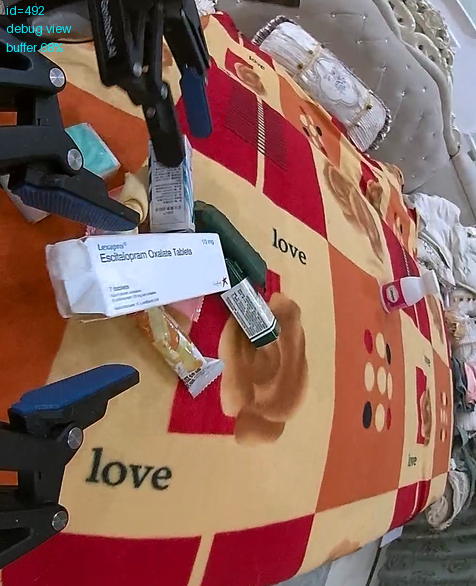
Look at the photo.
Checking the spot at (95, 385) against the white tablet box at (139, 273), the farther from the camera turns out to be the white tablet box at (139, 273).
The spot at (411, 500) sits 40.3 centimeters from the camera.
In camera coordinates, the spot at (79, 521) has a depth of 11.7 centimeters.
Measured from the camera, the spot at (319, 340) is 31.2 centimeters away.
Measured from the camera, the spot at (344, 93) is 88.1 centimeters away.
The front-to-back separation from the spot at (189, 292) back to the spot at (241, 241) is 6.7 centimeters.
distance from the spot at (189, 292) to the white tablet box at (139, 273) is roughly 3.6 centimeters
